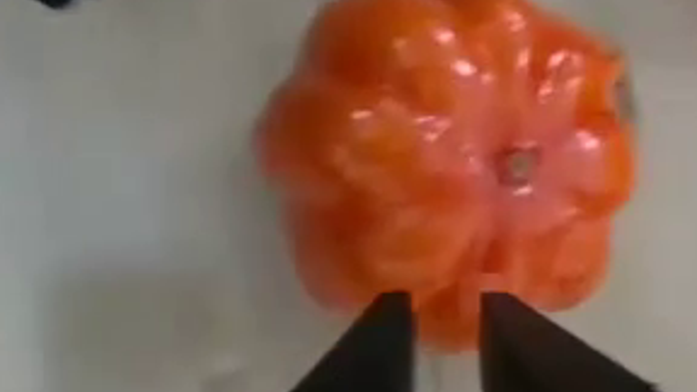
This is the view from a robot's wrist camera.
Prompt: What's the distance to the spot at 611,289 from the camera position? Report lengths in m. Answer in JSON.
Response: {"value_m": 0.208}

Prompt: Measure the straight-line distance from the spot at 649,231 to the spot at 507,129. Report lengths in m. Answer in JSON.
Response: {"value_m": 0.084}

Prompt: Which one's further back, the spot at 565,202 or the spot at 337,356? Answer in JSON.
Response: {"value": "spot at 565,202"}

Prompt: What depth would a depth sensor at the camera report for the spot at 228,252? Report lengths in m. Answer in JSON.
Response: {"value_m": 0.200}

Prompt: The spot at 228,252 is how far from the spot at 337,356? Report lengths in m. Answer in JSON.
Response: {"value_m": 0.119}

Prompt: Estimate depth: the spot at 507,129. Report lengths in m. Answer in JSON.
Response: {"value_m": 0.148}

